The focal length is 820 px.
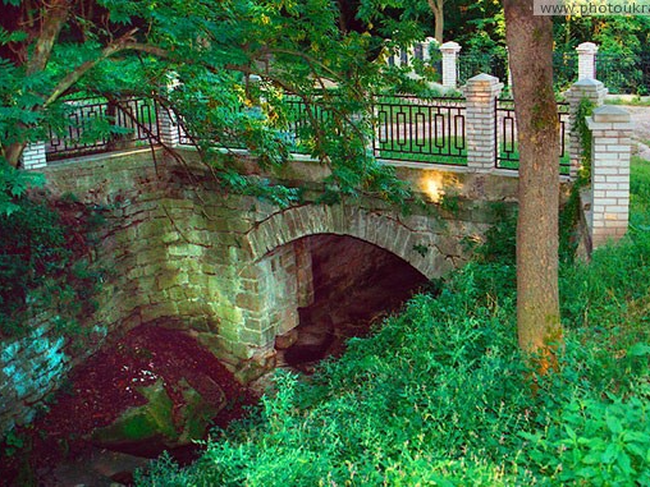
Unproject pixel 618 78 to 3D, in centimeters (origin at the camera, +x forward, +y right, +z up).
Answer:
(1931, 694, 390)

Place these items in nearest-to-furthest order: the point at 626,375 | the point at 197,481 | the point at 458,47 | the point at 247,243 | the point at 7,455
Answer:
the point at 626,375 → the point at 197,481 → the point at 7,455 → the point at 247,243 → the point at 458,47

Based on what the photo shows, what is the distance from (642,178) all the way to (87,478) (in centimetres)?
812

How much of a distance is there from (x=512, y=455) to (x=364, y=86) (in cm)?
543

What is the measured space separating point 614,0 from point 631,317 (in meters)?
17.0

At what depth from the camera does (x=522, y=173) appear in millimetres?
6551

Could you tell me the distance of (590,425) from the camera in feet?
17.4

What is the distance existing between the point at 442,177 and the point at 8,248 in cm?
588

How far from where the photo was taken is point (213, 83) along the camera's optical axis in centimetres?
947

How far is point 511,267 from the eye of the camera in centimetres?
918

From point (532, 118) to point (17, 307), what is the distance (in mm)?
7686

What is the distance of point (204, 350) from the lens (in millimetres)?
14043

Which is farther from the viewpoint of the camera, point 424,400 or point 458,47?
point 458,47

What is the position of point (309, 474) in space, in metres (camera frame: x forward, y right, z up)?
(5.91, -0.12, -1.67)

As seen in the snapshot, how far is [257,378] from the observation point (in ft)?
44.5

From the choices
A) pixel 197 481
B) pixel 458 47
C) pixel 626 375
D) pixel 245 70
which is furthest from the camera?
pixel 458 47

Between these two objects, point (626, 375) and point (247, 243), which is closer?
point (626, 375)

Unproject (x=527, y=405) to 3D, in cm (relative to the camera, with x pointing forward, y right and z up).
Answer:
(618, 153, -123)

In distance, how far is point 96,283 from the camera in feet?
41.1

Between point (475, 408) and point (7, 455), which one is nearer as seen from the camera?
point (475, 408)

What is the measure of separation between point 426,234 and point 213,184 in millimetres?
3931

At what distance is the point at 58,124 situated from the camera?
845 centimetres

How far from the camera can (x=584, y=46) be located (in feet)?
61.6
